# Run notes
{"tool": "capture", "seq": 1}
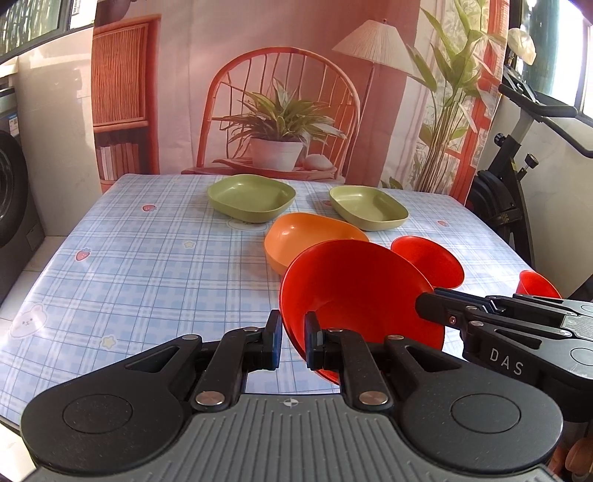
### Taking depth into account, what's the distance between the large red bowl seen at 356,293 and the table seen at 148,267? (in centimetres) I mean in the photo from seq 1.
Best guess: 27.9 cm.

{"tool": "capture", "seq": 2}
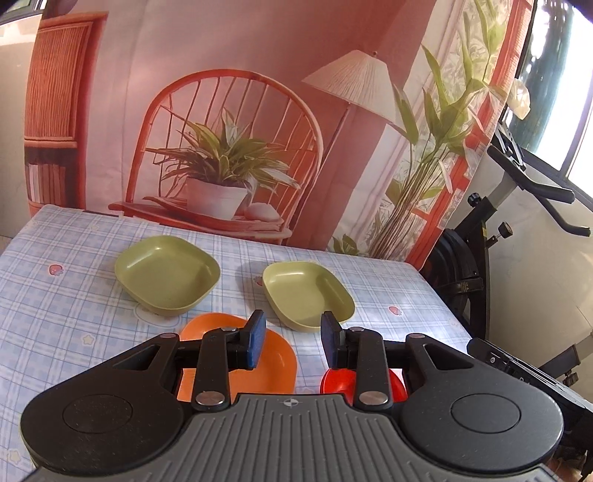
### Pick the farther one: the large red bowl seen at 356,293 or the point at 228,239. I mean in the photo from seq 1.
The farther one is the point at 228,239.

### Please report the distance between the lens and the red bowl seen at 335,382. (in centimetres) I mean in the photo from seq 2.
Its depth is about 31.9 cm.

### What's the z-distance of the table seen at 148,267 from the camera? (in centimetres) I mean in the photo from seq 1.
Estimated at 34.3 cm.

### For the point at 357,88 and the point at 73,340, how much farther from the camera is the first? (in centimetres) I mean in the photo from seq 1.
Roughly 40.3 cm farther from the camera.

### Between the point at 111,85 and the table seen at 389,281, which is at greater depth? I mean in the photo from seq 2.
That would be the table seen at 389,281.

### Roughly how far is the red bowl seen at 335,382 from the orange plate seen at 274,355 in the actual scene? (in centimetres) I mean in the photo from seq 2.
8.6 cm or so.

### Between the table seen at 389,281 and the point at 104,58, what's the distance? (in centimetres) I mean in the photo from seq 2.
Roughly 79.4 cm in a straight line.

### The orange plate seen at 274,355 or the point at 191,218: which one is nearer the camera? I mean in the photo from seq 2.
The orange plate seen at 274,355 is closest.

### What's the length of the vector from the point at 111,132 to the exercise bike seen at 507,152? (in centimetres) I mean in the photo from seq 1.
Roughly 130.6 cm in a straight line.

